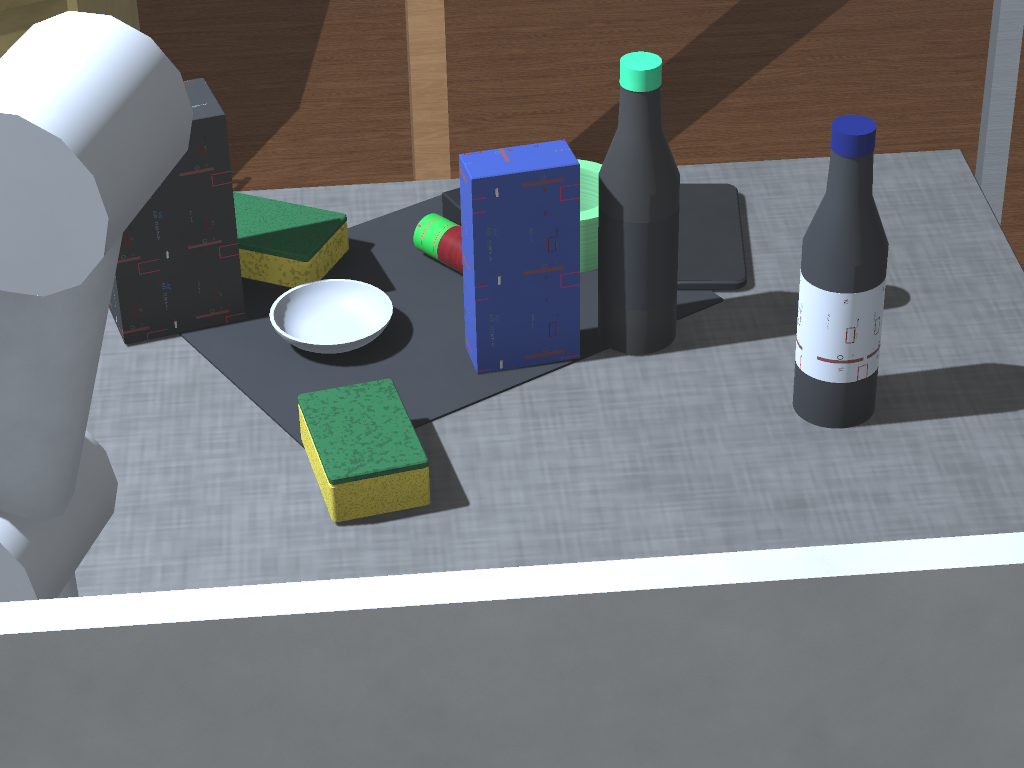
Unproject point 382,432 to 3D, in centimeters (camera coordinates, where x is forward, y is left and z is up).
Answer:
(160.5, 9.0, -3.4)

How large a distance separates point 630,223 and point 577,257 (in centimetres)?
4.6

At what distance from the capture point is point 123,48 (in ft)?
3.920

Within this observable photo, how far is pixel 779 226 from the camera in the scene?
1.910 metres

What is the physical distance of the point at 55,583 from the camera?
52.19 inches

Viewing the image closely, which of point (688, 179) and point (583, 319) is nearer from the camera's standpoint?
point (583, 319)

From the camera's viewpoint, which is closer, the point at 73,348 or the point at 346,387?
the point at 73,348

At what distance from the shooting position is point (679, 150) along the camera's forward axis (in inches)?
149.25

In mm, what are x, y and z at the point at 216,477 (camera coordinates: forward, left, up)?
(1634, 209, -66)

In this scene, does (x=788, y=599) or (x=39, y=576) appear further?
(x=39, y=576)

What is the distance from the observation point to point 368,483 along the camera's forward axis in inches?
61.89

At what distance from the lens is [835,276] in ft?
5.247

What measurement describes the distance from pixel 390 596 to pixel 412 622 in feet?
0.045

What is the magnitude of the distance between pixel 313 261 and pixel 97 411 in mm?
224

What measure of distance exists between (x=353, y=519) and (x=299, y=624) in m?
0.672

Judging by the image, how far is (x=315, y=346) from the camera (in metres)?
1.732

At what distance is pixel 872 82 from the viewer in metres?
3.980

